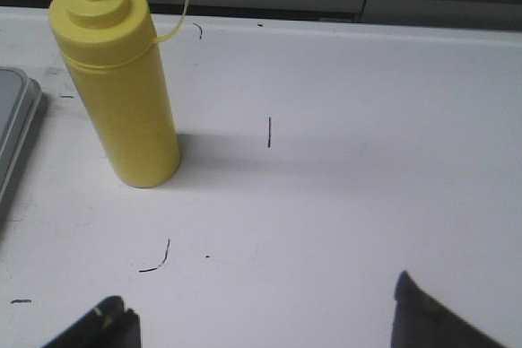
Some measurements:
Figure out the distance from the fingertips to the bottle at column 107, row 41. (Unit: cm) No need to be exact.
22 cm
